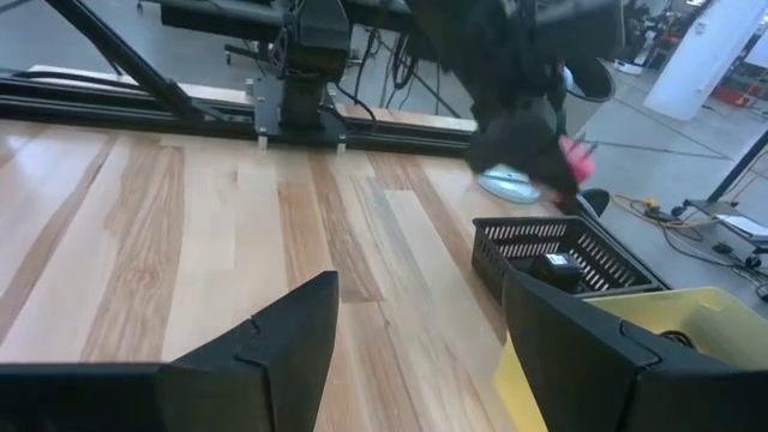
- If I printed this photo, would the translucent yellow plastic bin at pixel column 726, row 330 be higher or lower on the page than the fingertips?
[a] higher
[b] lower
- b
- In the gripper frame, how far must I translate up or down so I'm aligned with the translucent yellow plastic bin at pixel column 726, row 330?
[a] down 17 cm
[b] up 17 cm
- a
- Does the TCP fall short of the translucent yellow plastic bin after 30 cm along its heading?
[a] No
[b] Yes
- a
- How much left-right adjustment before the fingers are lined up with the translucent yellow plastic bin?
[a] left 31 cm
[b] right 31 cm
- b
